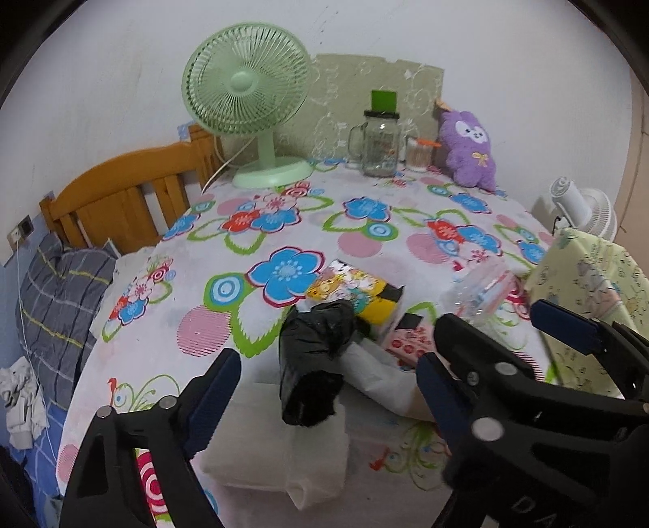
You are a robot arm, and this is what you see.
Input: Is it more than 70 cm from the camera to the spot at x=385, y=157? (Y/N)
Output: N
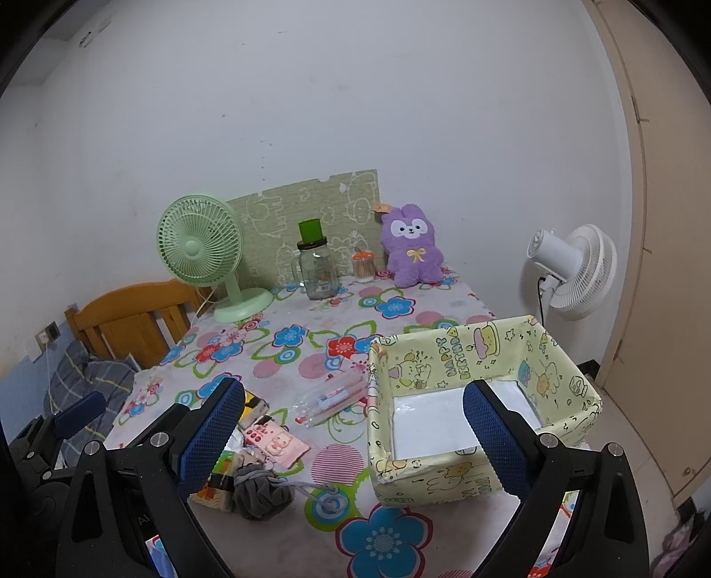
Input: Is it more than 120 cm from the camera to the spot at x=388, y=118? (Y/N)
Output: N
